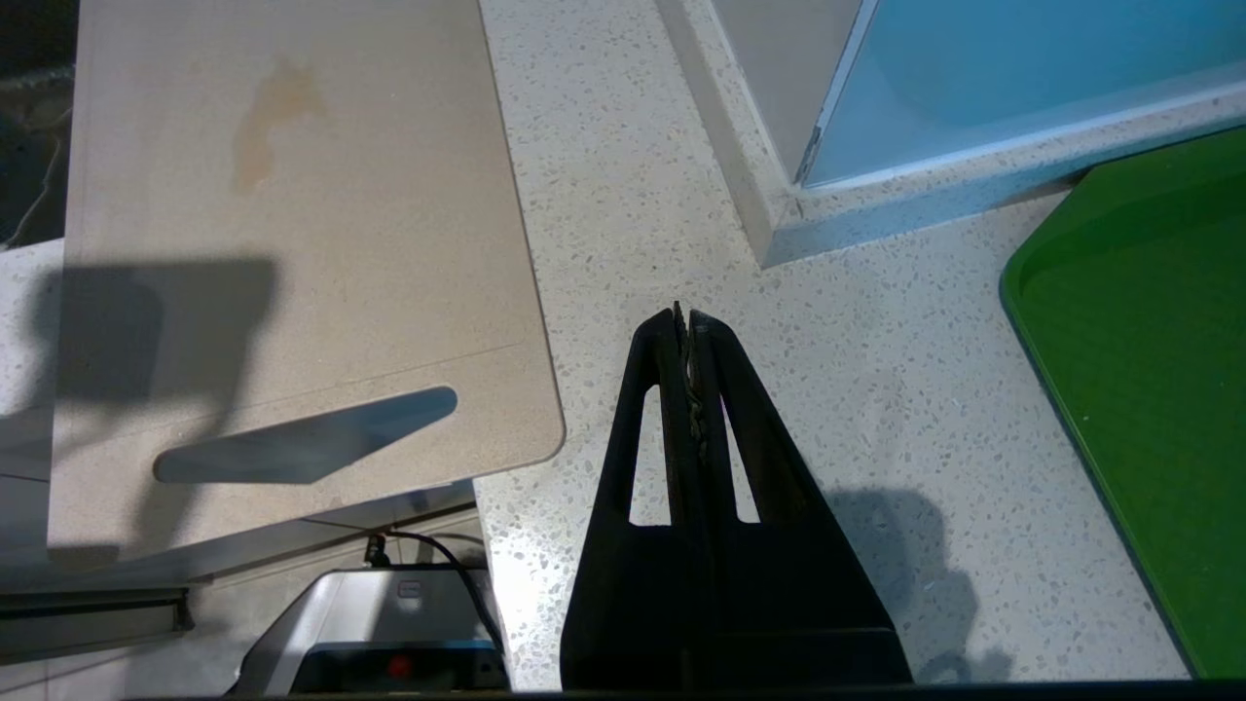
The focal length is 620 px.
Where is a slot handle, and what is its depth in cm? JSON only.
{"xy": [302, 444], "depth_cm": 31.2}
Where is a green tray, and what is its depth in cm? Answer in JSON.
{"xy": [1148, 390], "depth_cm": 30.4}
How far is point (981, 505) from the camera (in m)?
0.29
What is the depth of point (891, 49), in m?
0.22
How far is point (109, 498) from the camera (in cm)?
30.7
